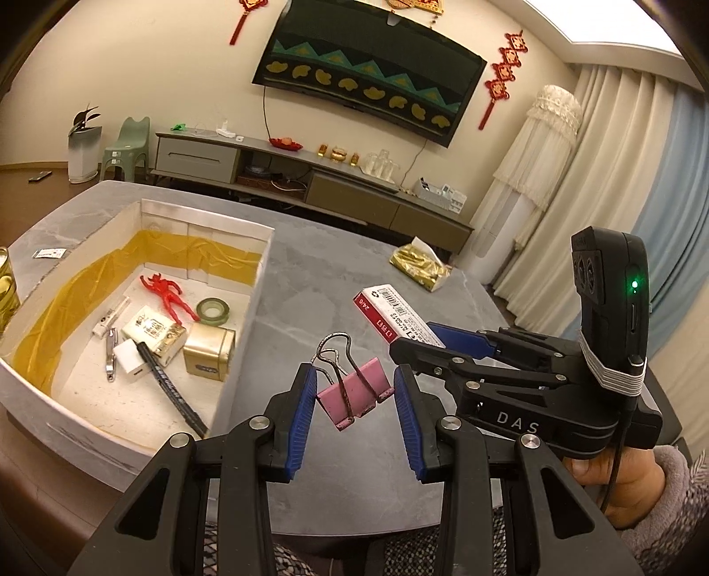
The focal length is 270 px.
Query: If the camera panned right, would the gold tin located at 208,355's distance from the centre of the view grow?
Result: Yes.
Query: If you slide a sheet of paper down over the printed photo from its top edge, which of the gold tissue pack or the pink binder clip gets hidden first?
Result: The gold tissue pack.
